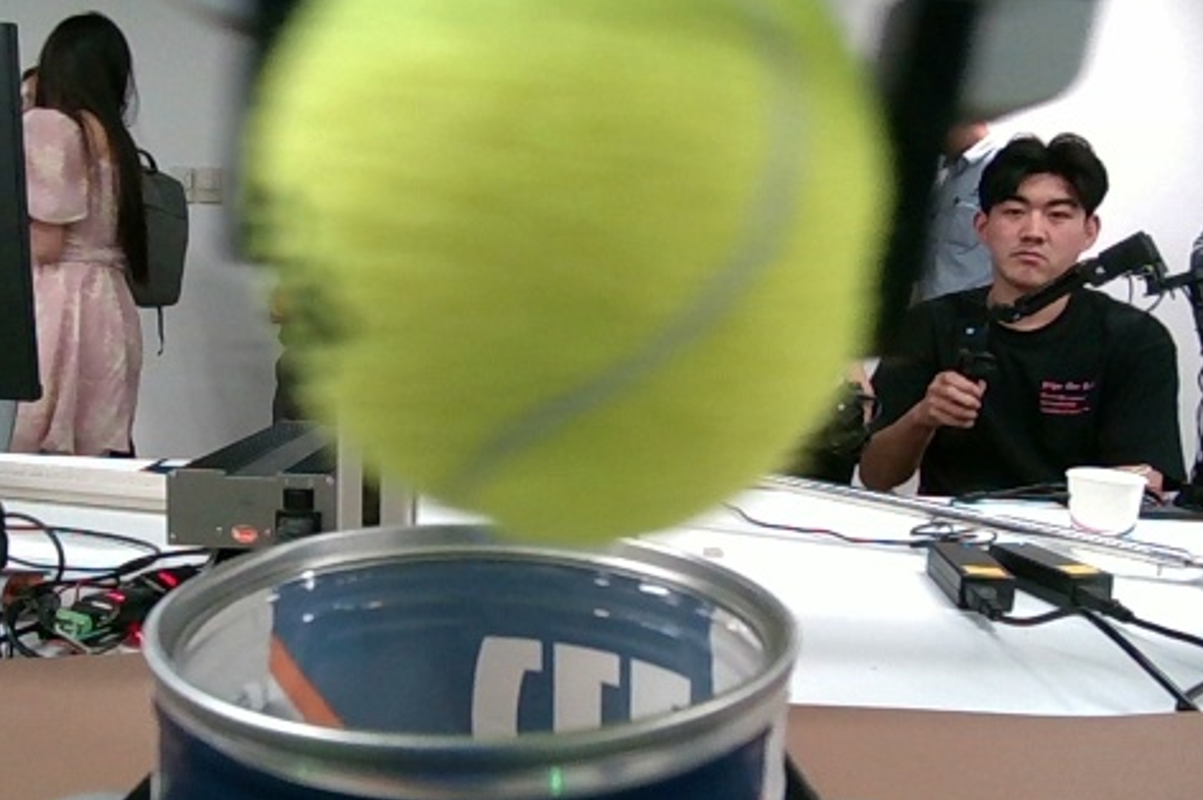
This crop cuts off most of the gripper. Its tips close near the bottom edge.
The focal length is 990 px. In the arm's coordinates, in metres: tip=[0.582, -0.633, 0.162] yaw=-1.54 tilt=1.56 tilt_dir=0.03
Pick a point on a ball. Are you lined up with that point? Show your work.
Ball: at (564, 192)
Spot straight below the gripper: below the image
Gap right in the image ≈ 0.009 m
Gap up in the image ≈ -0.045 m (measured in the arm's xy plane; from this camera angle, the point appears above the landing spot)
Image right, in the arm's axes = (cos(yaw), sin(yaw)) = (cos(-1.54), sin(-1.54)) = (0.031, -1.000)
Image up, in the arm's axes = (-sin(yaw), cos(yaw)) = (1.000, 0.031)
Move = gap right × image right + gap up × image up = 0.009 × (0.031, -1.000) + (-0.045) × (1.000, 0.031) = (-0.045, -0.010) m
Target = tip + move = (0.582, -0.633) + (-0.045, -0.010) = (0.537, -0.643) m
Distance to move = √((-0.045)² + (-0.010)²) = 0.046 m
Lined up (within 0.02 m)? 0.046 ≥ 0.02, so no
